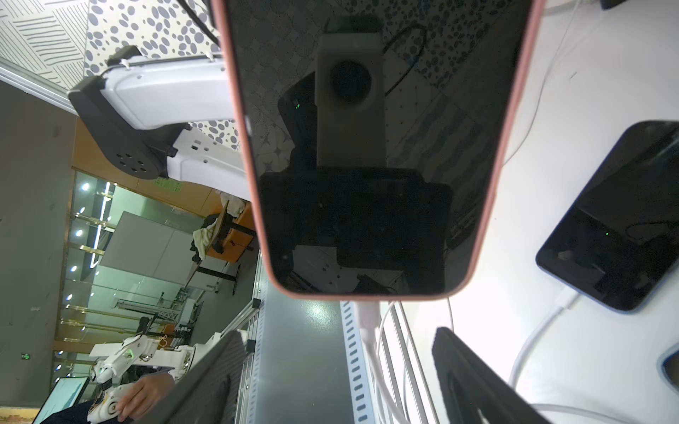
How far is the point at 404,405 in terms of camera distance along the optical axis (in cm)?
28.7

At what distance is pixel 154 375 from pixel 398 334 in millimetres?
659

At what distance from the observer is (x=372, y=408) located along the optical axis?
0.317 metres

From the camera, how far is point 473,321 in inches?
10.34

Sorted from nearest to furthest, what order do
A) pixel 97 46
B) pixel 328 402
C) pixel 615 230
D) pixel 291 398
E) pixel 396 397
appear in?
pixel 615 230 → pixel 396 397 → pixel 328 402 → pixel 291 398 → pixel 97 46

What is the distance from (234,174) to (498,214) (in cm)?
35.3

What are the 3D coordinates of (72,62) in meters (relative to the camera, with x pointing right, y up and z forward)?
(-0.581, 0.299, 0.522)

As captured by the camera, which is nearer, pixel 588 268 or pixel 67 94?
pixel 588 268

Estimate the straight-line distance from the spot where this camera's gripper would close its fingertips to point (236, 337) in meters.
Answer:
0.039

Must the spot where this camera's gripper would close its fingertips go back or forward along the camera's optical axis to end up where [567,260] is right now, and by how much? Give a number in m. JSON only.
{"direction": "forward", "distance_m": 0.119}

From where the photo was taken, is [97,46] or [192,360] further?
[192,360]

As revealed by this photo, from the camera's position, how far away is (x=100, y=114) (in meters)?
0.255

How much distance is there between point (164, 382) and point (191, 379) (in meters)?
0.764

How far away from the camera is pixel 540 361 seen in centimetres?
20.9

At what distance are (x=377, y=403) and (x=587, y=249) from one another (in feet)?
0.924

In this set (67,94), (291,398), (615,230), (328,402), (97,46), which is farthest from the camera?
(67,94)

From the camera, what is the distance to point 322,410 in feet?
1.278

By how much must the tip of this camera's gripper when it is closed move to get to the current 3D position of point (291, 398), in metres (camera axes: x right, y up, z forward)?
(-0.089, -0.299, 0.371)

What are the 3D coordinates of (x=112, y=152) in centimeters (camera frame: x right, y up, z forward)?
(-27.1, 6.3, 28.7)

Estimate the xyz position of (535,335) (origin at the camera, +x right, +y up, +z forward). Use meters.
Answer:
(0.182, -0.108, 0.215)

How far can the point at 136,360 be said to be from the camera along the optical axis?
0.665 m

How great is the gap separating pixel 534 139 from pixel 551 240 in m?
0.123

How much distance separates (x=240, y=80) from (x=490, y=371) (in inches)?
4.00

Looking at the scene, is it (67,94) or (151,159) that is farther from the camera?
(67,94)

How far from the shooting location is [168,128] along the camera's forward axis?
311 millimetres

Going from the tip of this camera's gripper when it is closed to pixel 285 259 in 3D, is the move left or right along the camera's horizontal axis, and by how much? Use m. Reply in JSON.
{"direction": "left", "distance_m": 0.018}

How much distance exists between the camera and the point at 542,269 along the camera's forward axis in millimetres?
227
